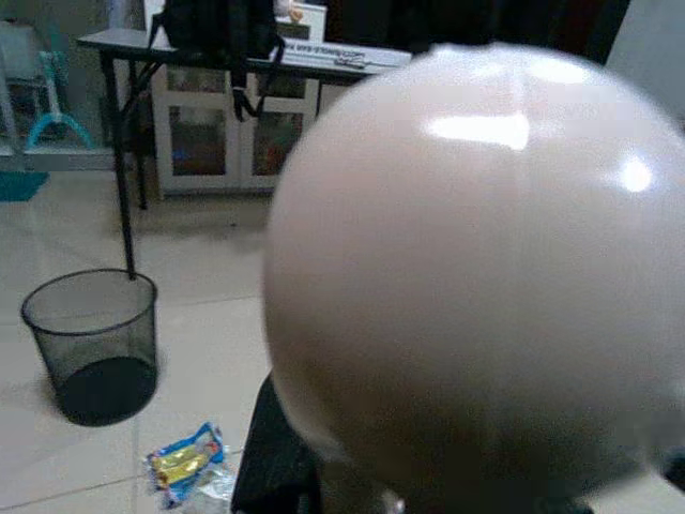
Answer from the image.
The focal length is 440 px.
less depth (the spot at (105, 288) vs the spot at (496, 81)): the spot at (496, 81)
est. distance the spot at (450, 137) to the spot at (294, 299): 4 cm
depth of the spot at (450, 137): 7 cm
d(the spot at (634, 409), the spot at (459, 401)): 3 cm
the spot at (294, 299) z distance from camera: 8 cm
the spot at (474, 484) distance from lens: 7 cm
